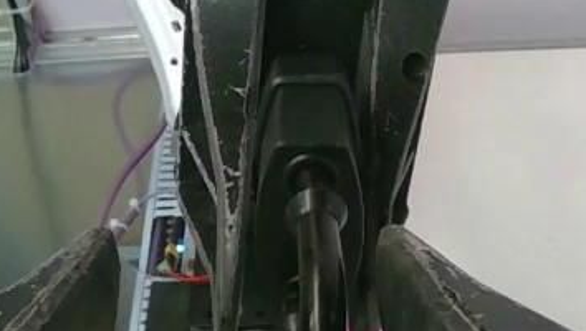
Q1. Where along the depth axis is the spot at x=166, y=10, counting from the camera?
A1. 506 millimetres

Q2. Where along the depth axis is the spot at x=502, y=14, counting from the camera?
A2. 837 millimetres

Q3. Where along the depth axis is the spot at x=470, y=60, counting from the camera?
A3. 774 millimetres

